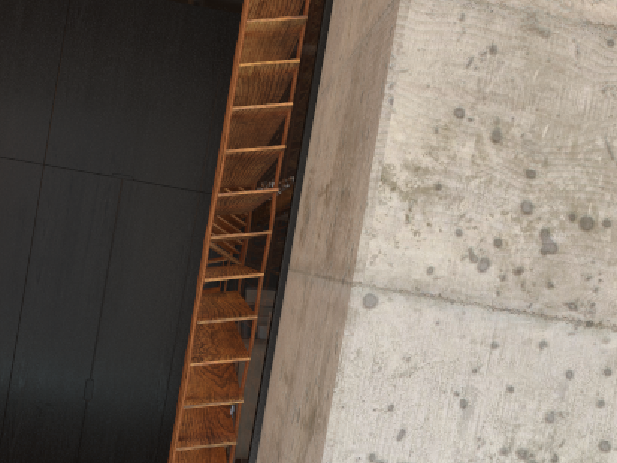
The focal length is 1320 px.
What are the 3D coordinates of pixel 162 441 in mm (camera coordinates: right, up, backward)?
(-697, -998, -6254)

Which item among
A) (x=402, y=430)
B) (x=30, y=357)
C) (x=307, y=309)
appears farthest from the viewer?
(x=30, y=357)

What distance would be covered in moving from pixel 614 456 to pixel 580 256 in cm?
14

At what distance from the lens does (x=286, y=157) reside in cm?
206

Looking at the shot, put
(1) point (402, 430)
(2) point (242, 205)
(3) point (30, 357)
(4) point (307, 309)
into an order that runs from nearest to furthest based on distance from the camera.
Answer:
(1) point (402, 430) → (4) point (307, 309) → (2) point (242, 205) → (3) point (30, 357)

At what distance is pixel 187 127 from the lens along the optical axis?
20.6 ft

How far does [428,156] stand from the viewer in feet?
2.96

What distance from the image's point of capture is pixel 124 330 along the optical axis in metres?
6.25

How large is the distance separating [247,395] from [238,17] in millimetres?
4463

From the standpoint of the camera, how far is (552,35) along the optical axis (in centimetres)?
91

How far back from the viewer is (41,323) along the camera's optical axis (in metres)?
6.22

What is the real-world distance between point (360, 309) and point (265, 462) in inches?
22.0

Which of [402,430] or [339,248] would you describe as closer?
[402,430]

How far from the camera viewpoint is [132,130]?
6.26 metres

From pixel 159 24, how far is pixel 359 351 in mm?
5532

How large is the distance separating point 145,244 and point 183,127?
0.57 meters

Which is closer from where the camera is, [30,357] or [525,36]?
[525,36]

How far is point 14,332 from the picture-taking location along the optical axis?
621 centimetres

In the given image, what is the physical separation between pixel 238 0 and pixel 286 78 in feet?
16.9

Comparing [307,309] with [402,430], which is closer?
[402,430]

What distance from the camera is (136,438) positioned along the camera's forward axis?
6.24 m

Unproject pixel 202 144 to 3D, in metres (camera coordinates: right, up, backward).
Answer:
(-0.50, 0.41, -6.29)

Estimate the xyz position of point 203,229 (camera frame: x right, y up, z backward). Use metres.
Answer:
(-0.49, 0.01, -6.28)
